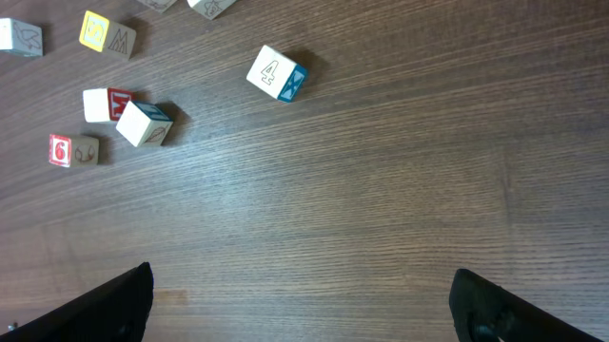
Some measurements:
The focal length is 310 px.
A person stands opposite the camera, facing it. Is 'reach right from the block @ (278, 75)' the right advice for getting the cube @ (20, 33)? yes
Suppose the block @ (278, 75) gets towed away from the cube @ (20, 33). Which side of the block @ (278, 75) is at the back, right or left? left
